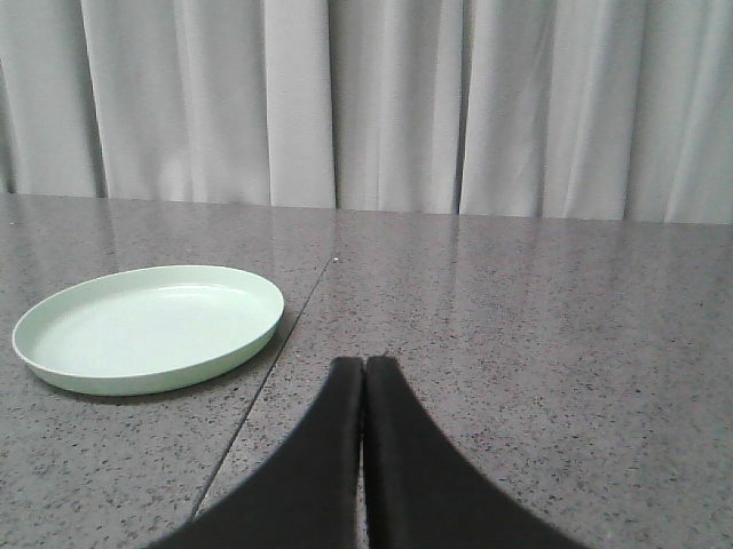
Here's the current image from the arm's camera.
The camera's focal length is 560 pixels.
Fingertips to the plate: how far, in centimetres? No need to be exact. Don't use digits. thirty-four centimetres
